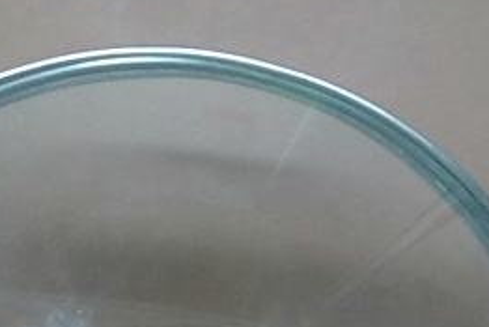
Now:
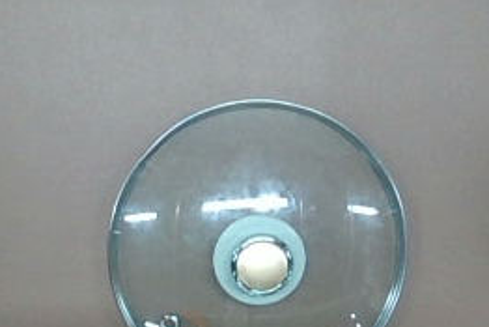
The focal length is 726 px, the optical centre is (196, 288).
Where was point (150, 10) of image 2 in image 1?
out of view
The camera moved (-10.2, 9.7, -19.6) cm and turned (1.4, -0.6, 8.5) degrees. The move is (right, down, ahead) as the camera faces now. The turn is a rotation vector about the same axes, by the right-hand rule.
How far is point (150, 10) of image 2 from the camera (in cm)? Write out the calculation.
Match in image 1: out of view, so can't triangulate
Depth by eye ≈ 55.8 cm
